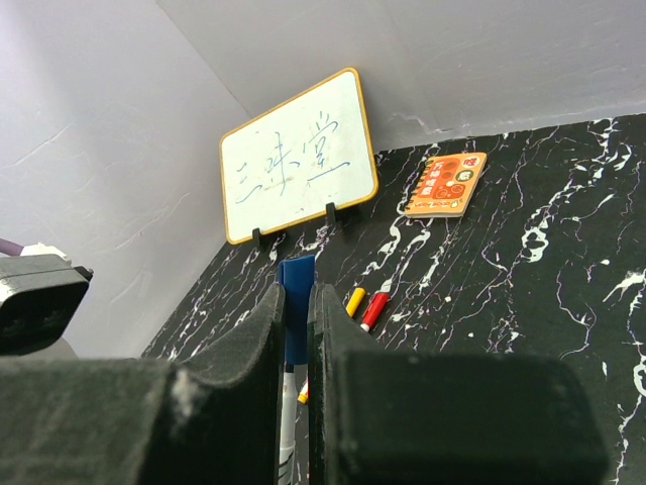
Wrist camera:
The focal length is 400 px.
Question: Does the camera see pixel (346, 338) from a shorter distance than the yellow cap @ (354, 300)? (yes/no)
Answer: yes

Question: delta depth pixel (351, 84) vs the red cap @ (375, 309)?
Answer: Just about 15.6 centimeters.

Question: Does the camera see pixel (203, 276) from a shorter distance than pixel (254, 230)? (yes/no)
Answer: no

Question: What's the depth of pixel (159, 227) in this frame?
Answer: Estimated at 72.4 centimeters.

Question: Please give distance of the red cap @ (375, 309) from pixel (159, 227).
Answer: About 47.4 centimeters.

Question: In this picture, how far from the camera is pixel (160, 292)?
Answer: Roughly 73.3 centimeters from the viewpoint.

